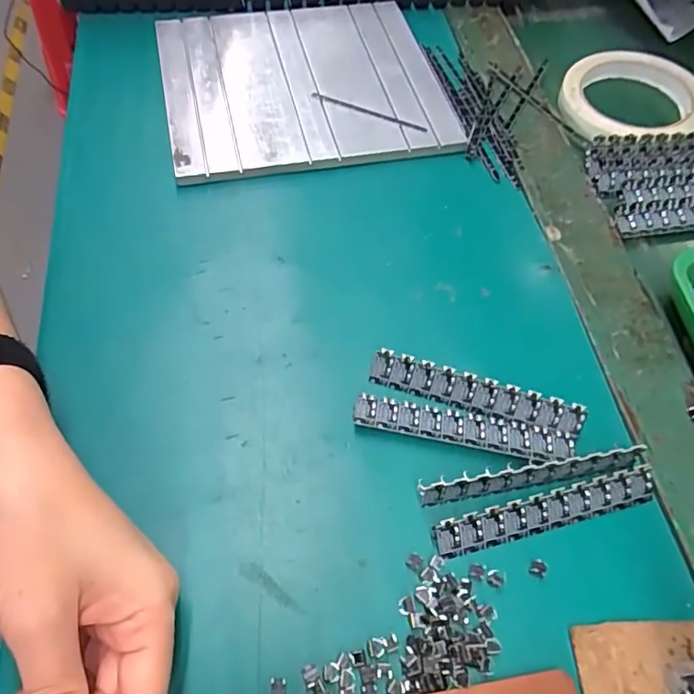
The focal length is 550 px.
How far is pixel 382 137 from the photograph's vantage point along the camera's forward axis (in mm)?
390

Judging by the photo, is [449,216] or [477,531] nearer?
[477,531]

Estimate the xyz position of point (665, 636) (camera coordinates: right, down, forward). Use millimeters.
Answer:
(135, 124, 241)

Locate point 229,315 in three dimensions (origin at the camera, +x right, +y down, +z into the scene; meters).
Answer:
(-0.068, -0.018, 0.312)

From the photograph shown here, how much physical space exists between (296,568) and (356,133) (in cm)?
28.8

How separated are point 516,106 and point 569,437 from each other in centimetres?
26.5

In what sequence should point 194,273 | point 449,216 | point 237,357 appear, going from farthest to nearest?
1. point 449,216
2. point 194,273
3. point 237,357

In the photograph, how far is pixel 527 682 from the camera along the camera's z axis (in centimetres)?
22.3

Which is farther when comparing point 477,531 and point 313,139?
point 313,139

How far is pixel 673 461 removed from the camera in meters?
0.286

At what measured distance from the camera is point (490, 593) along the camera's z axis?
0.812 feet

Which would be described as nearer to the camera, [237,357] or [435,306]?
[237,357]

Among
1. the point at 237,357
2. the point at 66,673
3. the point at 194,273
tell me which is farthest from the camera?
the point at 194,273

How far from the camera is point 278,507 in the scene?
0.257 meters

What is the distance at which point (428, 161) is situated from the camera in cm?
39.4

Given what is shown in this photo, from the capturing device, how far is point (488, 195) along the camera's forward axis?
38.1 cm

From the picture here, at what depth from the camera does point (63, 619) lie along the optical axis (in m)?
0.170

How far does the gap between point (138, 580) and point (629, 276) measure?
12.45 inches

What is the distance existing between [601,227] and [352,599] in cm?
27.8

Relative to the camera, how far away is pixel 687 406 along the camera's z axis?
0.303m

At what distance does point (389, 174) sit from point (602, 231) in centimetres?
14.1

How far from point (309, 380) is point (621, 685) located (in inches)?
7.53

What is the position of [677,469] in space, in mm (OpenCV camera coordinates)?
(162, 61, 283)
